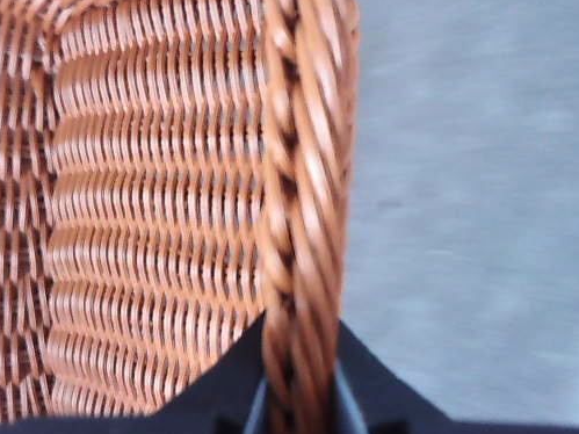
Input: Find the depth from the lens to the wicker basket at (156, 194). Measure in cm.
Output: 22.6 cm
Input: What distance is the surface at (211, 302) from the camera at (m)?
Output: 0.207 m
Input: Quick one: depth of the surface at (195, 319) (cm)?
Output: 21.1 cm
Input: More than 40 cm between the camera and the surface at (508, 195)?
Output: no
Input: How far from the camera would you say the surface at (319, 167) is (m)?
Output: 0.095 m
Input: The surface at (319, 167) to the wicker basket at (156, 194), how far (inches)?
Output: 5.7 in
